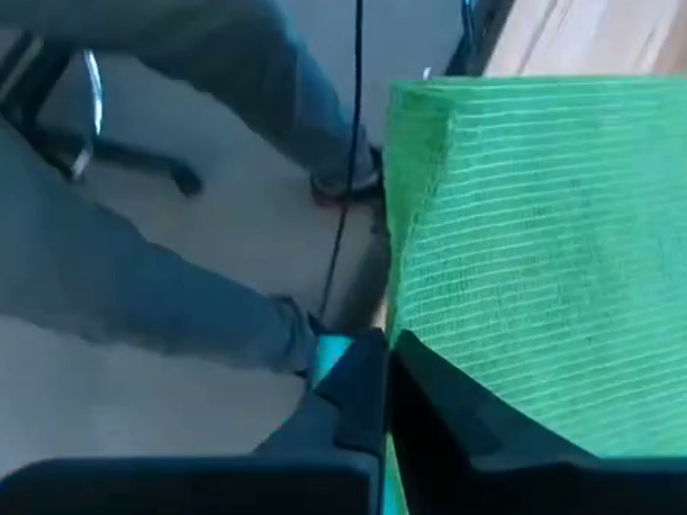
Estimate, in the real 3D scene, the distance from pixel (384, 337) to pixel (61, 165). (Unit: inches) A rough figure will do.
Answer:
39 inches
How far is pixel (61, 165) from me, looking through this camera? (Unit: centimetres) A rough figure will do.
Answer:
93 centimetres
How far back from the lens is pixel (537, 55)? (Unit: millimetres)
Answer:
315 millimetres
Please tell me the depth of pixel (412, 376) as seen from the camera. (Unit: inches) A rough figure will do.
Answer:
3 inches
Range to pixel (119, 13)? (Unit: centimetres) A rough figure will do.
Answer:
47 centimetres
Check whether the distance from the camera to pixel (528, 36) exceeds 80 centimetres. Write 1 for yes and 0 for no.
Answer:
0
